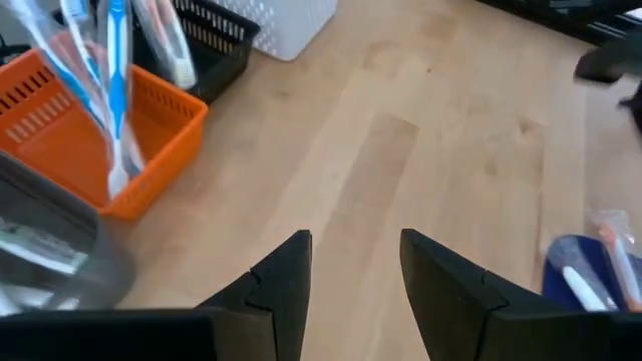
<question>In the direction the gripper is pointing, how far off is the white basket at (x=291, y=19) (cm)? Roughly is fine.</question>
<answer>26 centimetres along the approach axis.</answer>
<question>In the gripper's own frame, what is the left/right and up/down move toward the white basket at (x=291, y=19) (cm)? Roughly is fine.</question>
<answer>You'd move 4 centimetres left and 10 centimetres up.</answer>
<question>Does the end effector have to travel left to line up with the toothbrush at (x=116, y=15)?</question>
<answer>Yes</answer>
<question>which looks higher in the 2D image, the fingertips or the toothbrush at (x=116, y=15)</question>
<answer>In the 2D image, the toothbrush at (x=116, y=15) appears higher than the fingertips.</answer>
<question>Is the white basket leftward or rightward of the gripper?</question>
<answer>It's left for the white basket.</answer>
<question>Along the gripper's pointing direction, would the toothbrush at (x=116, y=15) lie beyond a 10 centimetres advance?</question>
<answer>Yes</answer>
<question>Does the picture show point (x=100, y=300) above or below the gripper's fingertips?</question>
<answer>Point (x=100, y=300) appears below the gripper's fingertips in the picture.</answer>
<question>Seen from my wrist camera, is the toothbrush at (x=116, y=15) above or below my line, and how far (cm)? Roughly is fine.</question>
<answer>Shift 10 centimetres up to line up.</answer>
